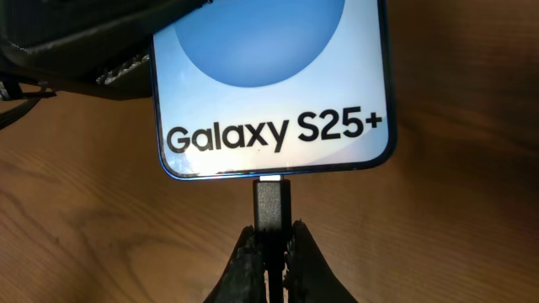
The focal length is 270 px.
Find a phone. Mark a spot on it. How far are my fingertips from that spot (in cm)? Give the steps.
Where the fingertips would meet: pixel (266, 250), depth ≈ 9.5 cm
Phone: pixel (272, 72), depth ≈ 8.1 cm
Ahead = object depth - fingertip depth = 8.1 - 9.5 = -1.4 cm
Right of the fingertips ≈ 0.2 cm
Down from the fingertips ≈ -5.8 cm
Straight-line distance = √(ahead² + right² + down²) = √((-1.4)² + 0.2² + (-5.8)²) = 6.0 cm
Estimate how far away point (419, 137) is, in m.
0.250
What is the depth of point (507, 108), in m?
0.234
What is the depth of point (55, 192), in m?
0.380
